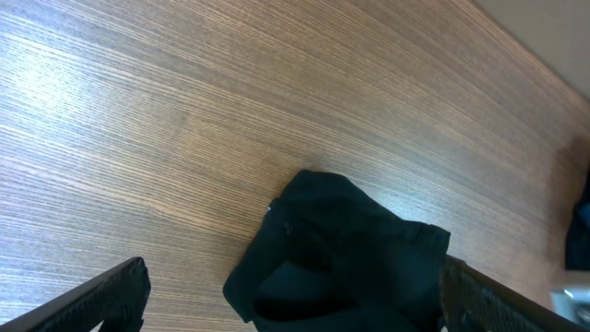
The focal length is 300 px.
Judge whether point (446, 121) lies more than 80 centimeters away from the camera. No.
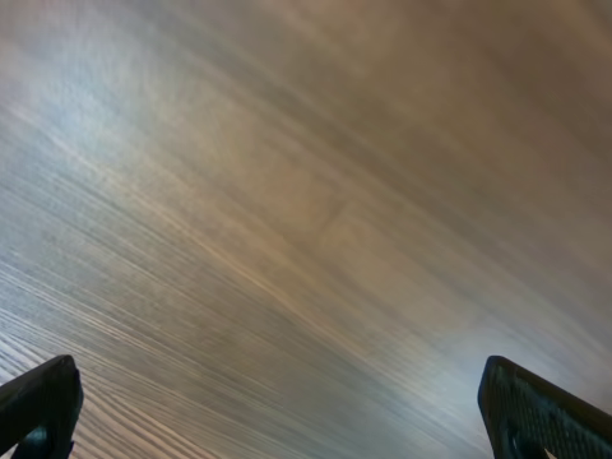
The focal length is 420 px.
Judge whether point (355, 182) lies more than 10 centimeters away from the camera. Yes.
